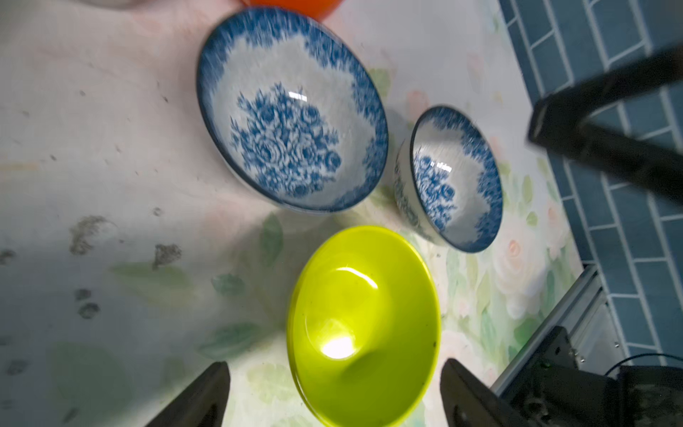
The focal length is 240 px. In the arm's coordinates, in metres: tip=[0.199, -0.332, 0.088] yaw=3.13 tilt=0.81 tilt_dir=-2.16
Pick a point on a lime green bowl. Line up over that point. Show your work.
Lime green bowl: at (364, 322)
Spot straight below the gripper: (276, 327)
Offset right in the picture ≈ 0.065 m
Offset up in the picture ≈ -0.001 m
Picture right, in the arm's axes = (cos(yaw), sin(yaw)) = (cos(3.13), sin(3.13)) = (-1.000, 0.012)
Picture up, in the arm's axes = (-sin(yaw), cos(yaw)) = (-0.012, -1.000)
Move = offset right × picture right + offset up × picture up = 0.065 × (-1.000, 0.012) + (-0.001) × (-0.012, -1.000) = (-0.065, 0.002) m
Target = tip + move = (0.199, -0.332) + (-0.065, 0.002) = (0.134, -0.330) m
Length of the move = √((-0.065)² + 0.002²) = 0.065 m
Already lined up (within 0.02 m)? 0.065 ≥ 0.02, so no
